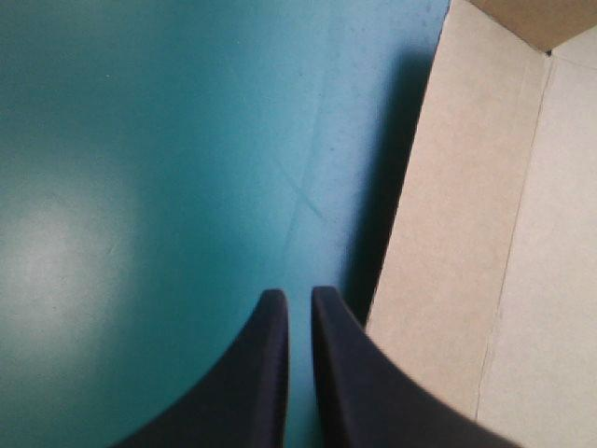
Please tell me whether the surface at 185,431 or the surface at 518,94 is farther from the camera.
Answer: the surface at 518,94
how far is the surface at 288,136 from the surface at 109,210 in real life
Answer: 10.9 centimeters
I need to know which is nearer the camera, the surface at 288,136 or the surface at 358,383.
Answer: the surface at 358,383
